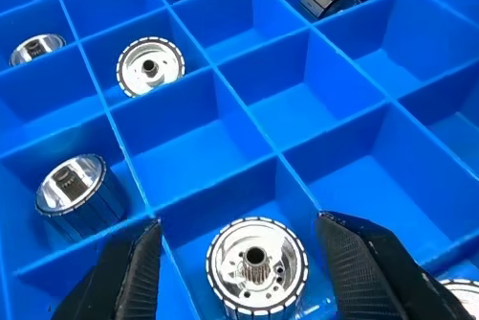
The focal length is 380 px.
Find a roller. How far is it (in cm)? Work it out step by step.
Location: (255, 271)
Opposite edges: (206, 271), (307, 271)
Size in pixels = 307 - 206 = 101 px
True size: about 3.5 cm
Depth = focal length * true size / size in pixels = 380 * 3.5 / 101 = 13.2 cm
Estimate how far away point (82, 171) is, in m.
0.158
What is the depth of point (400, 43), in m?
0.192
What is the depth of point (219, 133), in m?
0.191
